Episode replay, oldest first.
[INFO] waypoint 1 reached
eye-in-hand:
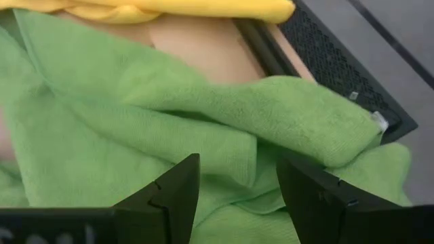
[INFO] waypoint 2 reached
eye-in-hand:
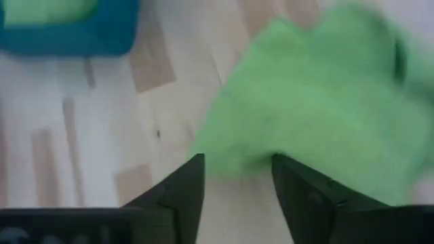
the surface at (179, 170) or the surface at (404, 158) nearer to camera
The surface at (179, 170).
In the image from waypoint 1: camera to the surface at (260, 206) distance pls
151mm.
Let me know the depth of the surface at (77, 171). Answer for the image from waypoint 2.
228mm.
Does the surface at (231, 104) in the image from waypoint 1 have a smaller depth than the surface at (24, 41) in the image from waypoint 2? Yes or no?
Yes.
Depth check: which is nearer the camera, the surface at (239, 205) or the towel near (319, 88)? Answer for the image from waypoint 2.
The towel near (319, 88).
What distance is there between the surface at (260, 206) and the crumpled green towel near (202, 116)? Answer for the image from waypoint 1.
75mm.
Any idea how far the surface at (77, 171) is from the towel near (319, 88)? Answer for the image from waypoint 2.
247mm.
